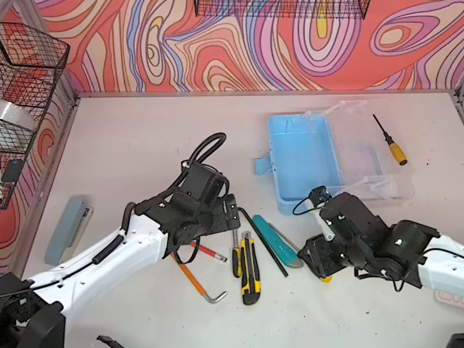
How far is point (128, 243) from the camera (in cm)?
53.5
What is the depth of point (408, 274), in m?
0.56
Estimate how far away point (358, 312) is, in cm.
84.0
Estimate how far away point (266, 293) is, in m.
0.86
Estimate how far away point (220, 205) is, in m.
0.77
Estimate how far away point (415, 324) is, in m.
0.83
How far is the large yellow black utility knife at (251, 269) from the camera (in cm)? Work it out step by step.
Actual size ≈ 15.2 cm
Edges: (251, 233), (251, 305)
Size in pixels = 305 − 233 = 72 px
Focal length ≈ 410 px
Distance from the camera = focal length × actual size ÷ size in pixels = 410 × 15.2 ÷ 72 = 86.6 cm
